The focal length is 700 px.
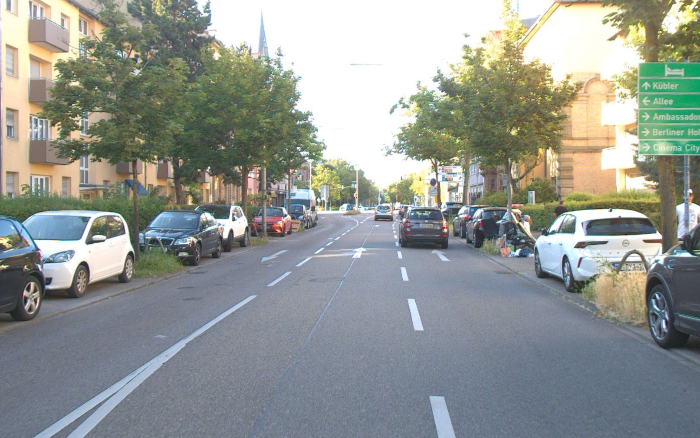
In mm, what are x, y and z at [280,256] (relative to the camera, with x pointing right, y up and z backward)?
(-2231, -1137, -22713)

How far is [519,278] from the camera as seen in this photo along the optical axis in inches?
622

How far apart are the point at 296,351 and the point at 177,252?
11.9m

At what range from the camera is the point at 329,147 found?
4440cm

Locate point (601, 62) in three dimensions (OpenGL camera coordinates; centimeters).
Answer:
(1818, 1080, -5017)

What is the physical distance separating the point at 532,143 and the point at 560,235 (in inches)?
417

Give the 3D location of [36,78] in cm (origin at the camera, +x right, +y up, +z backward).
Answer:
(-1590, 678, -3564)

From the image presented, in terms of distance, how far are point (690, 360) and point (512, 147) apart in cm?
1650

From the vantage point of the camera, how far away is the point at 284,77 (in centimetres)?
2907

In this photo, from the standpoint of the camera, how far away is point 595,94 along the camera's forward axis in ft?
166

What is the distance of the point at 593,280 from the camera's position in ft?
38.5

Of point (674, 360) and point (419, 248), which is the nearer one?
point (674, 360)

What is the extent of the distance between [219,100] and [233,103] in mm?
605

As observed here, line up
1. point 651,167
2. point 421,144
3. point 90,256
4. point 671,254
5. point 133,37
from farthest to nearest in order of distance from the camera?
point 421,144 → point 651,167 → point 133,37 → point 90,256 → point 671,254

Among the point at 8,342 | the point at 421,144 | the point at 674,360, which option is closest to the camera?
the point at 674,360

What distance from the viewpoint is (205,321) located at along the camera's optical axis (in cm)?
960

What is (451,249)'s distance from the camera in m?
25.5

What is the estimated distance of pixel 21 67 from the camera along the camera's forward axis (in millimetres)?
33099

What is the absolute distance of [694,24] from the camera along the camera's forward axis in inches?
394

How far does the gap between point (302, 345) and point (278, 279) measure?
771cm

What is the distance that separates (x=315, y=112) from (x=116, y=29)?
554 inches

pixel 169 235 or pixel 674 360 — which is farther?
pixel 169 235

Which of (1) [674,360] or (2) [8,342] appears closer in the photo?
(1) [674,360]
